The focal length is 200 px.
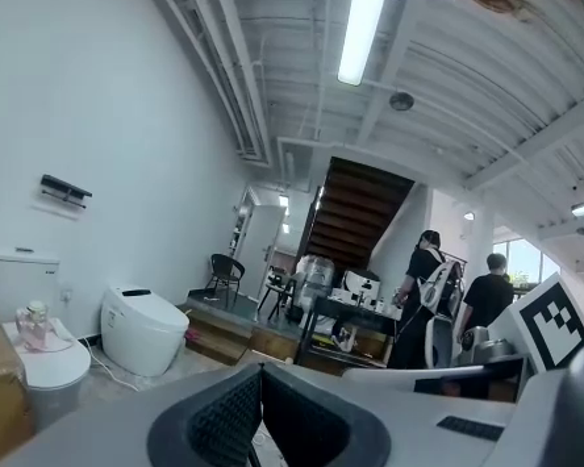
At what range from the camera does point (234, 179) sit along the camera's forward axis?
3071 mm

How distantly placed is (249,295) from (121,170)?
3224 millimetres

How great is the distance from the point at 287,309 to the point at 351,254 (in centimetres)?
187.3

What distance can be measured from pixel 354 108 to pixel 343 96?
0.643 ft

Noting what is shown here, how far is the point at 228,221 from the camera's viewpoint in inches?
125.41

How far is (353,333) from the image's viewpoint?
6.118 ft

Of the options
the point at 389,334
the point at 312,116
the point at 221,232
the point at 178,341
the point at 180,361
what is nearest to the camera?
the point at 178,341

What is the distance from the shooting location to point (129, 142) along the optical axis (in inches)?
42.06

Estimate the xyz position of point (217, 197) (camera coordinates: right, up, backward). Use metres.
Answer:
(-1.004, 0.510, -2.621)

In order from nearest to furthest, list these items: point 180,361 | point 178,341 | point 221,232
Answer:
point 178,341 < point 180,361 < point 221,232

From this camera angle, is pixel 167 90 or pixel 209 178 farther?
pixel 209 178

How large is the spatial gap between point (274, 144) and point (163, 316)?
104.23 inches

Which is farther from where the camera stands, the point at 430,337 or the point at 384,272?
the point at 384,272

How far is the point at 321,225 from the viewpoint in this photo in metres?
3.845

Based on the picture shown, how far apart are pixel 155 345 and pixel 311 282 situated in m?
2.533

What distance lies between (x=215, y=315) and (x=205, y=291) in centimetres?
72.8

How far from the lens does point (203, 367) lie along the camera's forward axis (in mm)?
1308

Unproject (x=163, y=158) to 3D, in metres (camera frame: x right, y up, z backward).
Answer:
(-1.047, 0.673, -1.450)

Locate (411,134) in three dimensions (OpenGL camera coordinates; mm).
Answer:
(1423, 1194, -2193)

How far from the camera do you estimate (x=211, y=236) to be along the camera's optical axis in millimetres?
2664

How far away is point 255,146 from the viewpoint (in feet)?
8.996

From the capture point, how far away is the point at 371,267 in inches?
151.22

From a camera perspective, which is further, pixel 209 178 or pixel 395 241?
pixel 395 241
